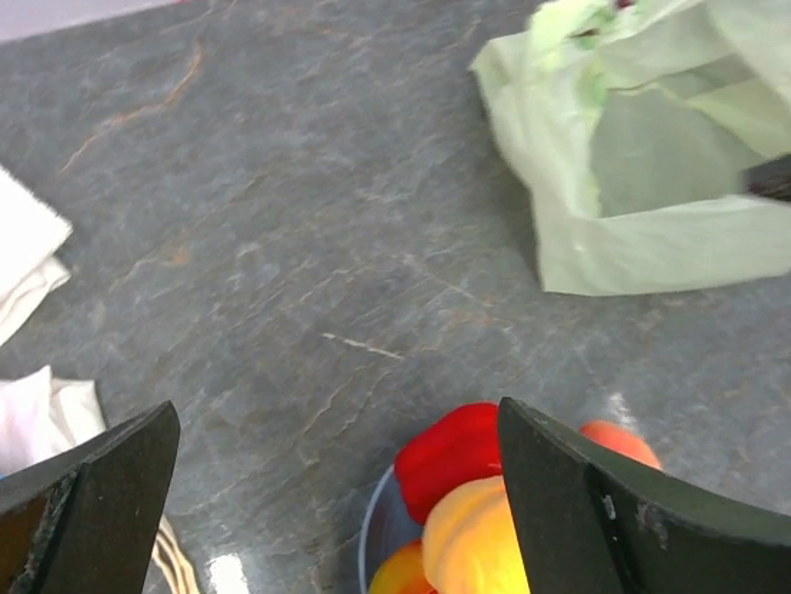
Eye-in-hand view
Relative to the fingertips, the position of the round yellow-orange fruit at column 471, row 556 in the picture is lower.
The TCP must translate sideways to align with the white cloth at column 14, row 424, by 0.214 m to the left.
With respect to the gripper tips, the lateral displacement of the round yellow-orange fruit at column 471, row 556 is 0.068 m to the right.
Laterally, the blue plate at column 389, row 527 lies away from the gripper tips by 0.034 m to the right.
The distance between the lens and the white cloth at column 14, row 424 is 0.367 m.
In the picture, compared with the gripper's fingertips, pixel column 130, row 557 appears lower.
